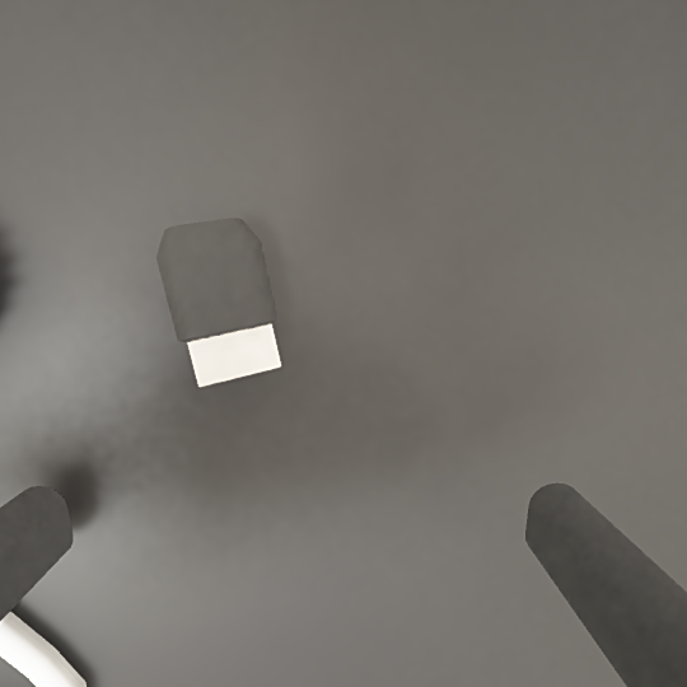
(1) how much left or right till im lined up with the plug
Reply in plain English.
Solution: The lateral shift required before the jaws line up with the plug is 1.8 centimeters left.
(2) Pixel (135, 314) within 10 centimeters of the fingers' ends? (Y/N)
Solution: Y.
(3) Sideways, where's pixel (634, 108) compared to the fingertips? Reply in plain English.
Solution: The sideways correction needed to align the end effector with pixel (634, 108) is 12.6 centimeters right.
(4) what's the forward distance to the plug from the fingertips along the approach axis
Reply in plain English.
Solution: Moving straight along its axis, the tool tip reaches the level of the plug after 0.9 centimeters.
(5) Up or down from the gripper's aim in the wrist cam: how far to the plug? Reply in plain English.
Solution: In the gripper's frame, the plug's up/down displacement from the approach line is 5.1 centimeters up.
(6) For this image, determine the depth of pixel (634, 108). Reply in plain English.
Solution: Looking through the camera, pixel (634, 108) is about 13.6 centimeters away.
